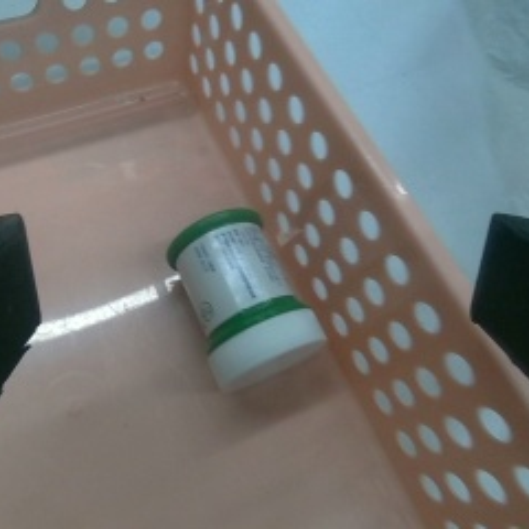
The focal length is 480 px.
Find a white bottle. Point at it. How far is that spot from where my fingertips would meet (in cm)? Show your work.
Where the fingertips would meet: at (252, 244), depth ~ 10.8 cm
White bottle: at (245, 296), depth ~ 15.7 cm
Ahead = object depth - fingertip depth = 15.7 - 10.8 = 4.9 cm
Right of the fingertips ~ 0.0 cm
Down from the fingertips ~ 1.5 cm
Straight-line distance = sqrt(ahead**2 + right**2 + down**2) = sqrt(4.9**2 + 0.0**2 + 1.5**2) = 5.1 cm
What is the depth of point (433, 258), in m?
0.12
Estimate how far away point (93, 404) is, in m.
0.17
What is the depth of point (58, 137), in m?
0.22
